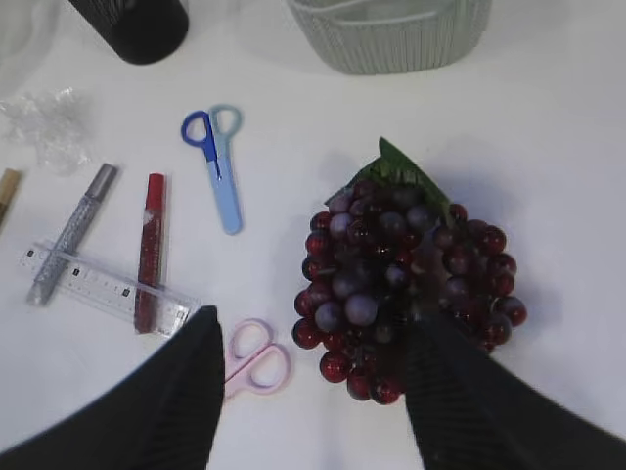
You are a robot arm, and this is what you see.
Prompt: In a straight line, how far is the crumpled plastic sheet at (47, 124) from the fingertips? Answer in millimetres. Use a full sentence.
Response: The straight-line distance between the gripper tips and the crumpled plastic sheet at (47, 124) is 442mm.

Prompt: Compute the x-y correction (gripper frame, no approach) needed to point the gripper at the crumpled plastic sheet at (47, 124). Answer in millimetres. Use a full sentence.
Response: The sideways and vertical offset from the gripper's axis to the crumpled plastic sheet at (47, 124) is 245mm to the left and 39mm down.

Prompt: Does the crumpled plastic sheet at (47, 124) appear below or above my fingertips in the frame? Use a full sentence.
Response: The crumpled plastic sheet at (47, 124) appears above the fingertips in the frame.

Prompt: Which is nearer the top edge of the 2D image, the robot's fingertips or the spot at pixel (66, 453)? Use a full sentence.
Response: The robot's fingertips are nearer the top of the 2D image than the spot at pixel (66, 453).

